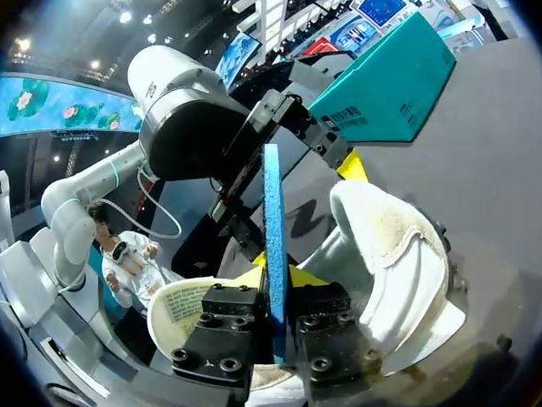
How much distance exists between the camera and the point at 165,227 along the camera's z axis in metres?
2.665

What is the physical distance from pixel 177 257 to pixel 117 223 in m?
2.705

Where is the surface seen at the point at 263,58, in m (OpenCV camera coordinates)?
(-0.316, -5.159, 5.498)

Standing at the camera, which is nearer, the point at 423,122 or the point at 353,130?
the point at 423,122

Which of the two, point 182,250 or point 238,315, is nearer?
point 238,315

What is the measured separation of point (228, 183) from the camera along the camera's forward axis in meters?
0.170

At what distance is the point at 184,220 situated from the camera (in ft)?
8.614

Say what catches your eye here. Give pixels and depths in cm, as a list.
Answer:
- insole [272,216]: 7.7 cm

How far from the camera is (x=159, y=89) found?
0.149m

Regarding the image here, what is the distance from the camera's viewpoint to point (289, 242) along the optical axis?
38.3 centimetres

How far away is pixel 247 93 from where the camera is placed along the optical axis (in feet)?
7.672

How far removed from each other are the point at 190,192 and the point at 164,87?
2.586 meters

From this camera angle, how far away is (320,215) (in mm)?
353

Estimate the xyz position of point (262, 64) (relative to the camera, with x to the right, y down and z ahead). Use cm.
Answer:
(-34.4, -494.7, 558.8)

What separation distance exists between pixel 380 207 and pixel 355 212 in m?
0.012

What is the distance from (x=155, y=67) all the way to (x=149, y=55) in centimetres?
6.5

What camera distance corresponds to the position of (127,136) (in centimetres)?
514.1

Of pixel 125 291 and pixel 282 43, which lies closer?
pixel 125 291
